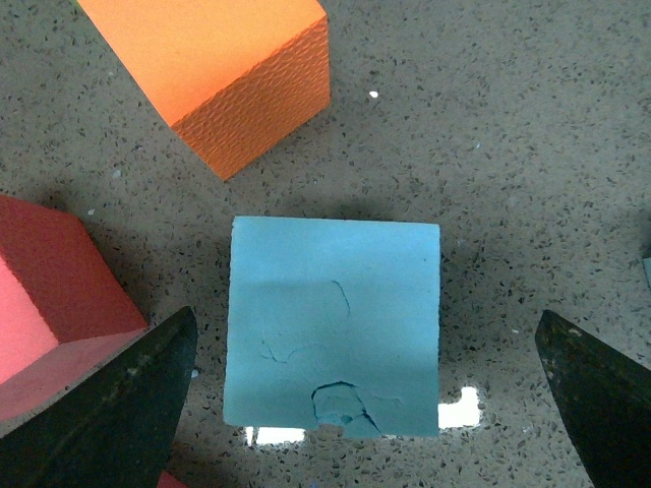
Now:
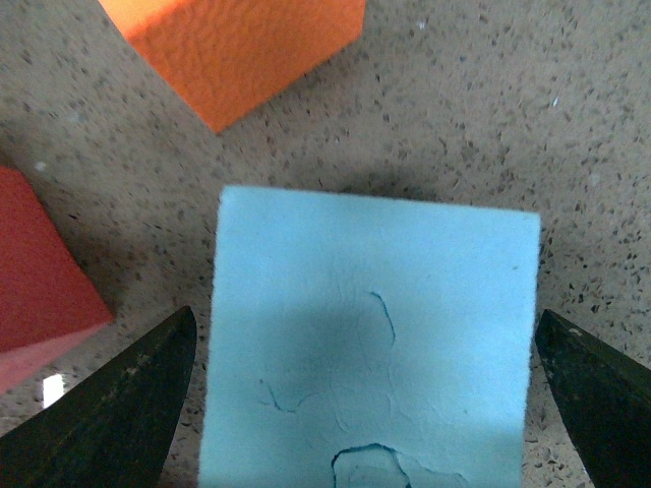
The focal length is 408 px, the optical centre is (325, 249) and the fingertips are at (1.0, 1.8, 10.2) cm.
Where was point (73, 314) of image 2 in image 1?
[117, 321]
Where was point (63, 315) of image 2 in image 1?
[113, 321]
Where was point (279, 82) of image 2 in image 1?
[270, 142]
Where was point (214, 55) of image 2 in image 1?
[223, 129]
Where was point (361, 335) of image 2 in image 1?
[327, 309]
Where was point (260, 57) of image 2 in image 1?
[256, 127]
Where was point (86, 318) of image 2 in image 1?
[127, 324]
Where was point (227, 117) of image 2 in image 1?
[232, 169]
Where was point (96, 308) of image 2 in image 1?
[134, 317]
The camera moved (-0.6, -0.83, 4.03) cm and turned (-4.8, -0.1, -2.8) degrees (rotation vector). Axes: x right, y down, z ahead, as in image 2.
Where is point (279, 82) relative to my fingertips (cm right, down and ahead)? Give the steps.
Same point in image 1: (270, 142)
Lens distortion: small
Without the rotation = (270, 142) rotated by (4.8, 0.1, 2.8) degrees = (276, 102)
Parallax in y = 102 - 82 = 20 px
Pixels from centre = 102 - 249 = -147 px
Depth = (focal length * move down - pixels from centre * move ahead) / parallax = (408 * (-0.83) - (-147) * 4.03) / 20 = (-338.64 - (-592.41)) / 20 = 253.77 / 20 = 12.7 cm
Right of the camera = (x - centre x) * depth / focal length = (279 - 325) * 12.7 / 408 = -1.4 cm
Down from the camera = (y - centre y) * depth / focal length = (82 - 249) * 12.7 / 408 = -5.2 cm
Offset = (right, down, depth) - fingertips = (-1.4, -5.2, 12.7) - (1.0, 1.8, 10.2) = (-2.4, -7.0, 2.5) cm
Between the fingers? no
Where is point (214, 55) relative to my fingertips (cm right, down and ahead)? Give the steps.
Same point in image 1: (223, 129)
Lens distortion: small
Without the rotation = (223, 129) rotated by (4.8, 0.1, 2.8) degrees = (228, 86)
Parallax in y = 86 - 55 = 31 px
Pixels from centre = 86 - 249 = -163 px
Depth = (focal length * move down - pixels from centre * move ahead) / parallax = (408 * (-0.83) - (-163) * 4.03) / 31 = (-338.64 - (-656.89)) / 31 = 318.25 / 31 = 10.3 cm
Right of the camera = (x - centre x) * depth / focal length = (214 - 325) * 10.3 / 408 = -2.8 cm
Down from the camera = (y - centre y) * depth / focal length = (55 - 249) * 10.3 / 408 = -4.9 cm
Offset = (right, down, depth) - fingertips = (-2.8, -4.9, 10.3) - (1.0, 1.8, 10.2) = (-3.8, -6.7, 0.1) cm
Between the fingers? no
